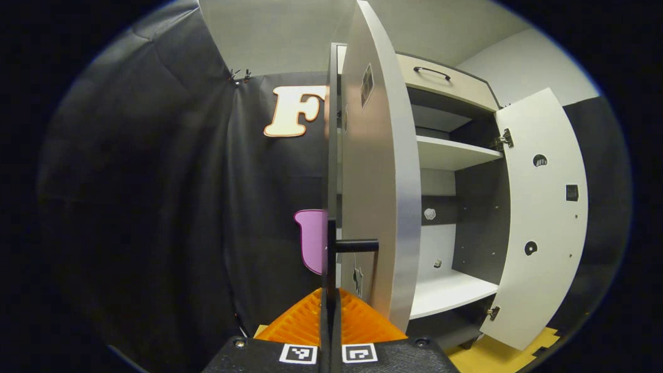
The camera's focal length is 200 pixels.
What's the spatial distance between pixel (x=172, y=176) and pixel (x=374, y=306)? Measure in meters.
0.543 m.
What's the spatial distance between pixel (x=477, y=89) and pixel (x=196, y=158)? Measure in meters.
0.868 m.
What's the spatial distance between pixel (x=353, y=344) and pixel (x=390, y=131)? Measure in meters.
0.127 m.
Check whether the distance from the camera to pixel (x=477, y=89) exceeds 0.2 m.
Yes.
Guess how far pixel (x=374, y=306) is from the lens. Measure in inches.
4.7 in.
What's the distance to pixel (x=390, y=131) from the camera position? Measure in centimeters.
11.2 cm.
